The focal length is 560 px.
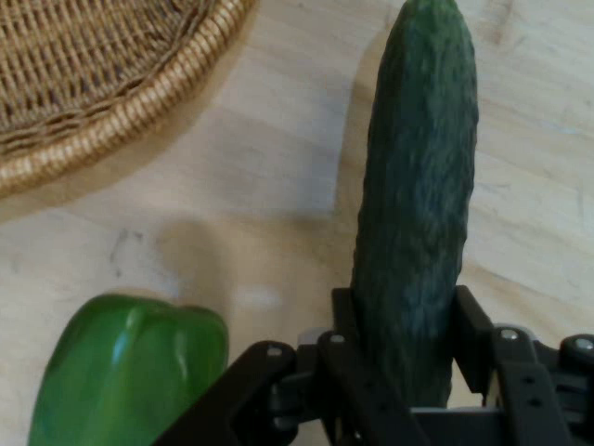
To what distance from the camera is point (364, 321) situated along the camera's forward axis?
0.543 ft

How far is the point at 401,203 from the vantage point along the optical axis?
16.1 cm

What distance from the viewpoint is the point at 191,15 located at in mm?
255

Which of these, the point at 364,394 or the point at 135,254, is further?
the point at 135,254

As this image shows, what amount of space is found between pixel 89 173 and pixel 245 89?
0.265 feet

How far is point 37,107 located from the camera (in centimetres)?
25.3

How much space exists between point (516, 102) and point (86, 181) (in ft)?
0.648

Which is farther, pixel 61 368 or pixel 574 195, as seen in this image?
pixel 574 195

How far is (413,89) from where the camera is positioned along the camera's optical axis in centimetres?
16.1

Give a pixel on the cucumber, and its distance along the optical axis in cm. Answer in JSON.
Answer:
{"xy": [415, 215], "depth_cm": 16.0}

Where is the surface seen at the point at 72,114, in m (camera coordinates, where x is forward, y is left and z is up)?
(0.252, 0.100, 0.048)

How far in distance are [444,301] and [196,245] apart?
0.127m

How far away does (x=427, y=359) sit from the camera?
0.160 m

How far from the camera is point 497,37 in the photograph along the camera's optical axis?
0.257 meters

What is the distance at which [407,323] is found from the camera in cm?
15.9

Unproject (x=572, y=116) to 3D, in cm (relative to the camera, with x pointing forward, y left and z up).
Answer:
(25.3, -12.3, 4.7)

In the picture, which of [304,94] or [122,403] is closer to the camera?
[122,403]

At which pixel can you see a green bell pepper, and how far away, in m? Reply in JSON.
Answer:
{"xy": [124, 371], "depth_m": 0.194}

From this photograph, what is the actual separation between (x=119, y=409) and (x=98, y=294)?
0.243 ft
